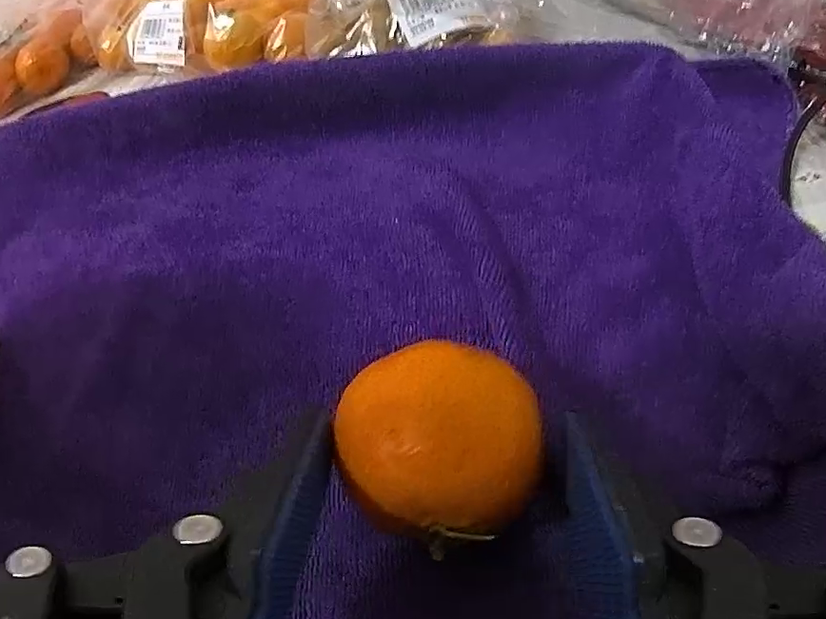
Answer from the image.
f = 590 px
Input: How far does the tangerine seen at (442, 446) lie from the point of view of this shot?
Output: Somewhere near 97 mm.
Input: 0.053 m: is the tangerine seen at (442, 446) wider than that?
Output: no
